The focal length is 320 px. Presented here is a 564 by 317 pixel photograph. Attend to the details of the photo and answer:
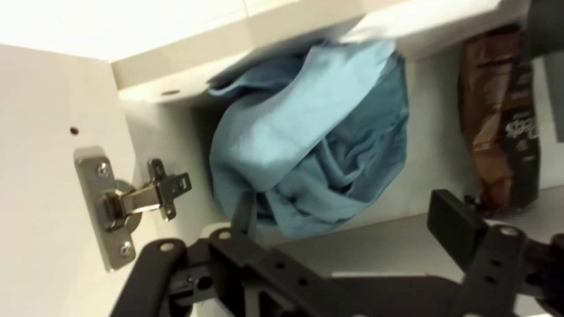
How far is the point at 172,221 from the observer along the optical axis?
25.8cm

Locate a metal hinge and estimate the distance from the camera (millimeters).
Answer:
(132, 200), 200 millimeters

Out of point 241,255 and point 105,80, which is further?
point 105,80

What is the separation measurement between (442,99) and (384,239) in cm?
20.7

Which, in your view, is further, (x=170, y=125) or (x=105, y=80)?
(x=170, y=125)

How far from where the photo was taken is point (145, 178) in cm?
22.8

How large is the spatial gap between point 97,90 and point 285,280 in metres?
0.174

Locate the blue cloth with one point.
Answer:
(304, 132)

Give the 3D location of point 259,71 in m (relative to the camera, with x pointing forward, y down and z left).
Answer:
(0.233, -0.064, 0.017)

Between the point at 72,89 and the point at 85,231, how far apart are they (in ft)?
0.256

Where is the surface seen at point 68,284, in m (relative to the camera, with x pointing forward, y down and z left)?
(0.155, 0.060, 0.103)

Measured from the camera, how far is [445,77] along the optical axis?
0.439 meters

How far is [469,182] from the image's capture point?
45.7 centimetres

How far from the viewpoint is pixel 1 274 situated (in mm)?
129

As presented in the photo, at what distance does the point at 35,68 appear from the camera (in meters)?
0.159

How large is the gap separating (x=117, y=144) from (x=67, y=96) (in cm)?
4.0

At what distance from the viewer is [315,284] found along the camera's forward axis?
8.3 cm

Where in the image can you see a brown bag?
[500,123]

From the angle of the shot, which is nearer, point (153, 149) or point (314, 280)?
point (314, 280)

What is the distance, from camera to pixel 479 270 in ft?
0.289
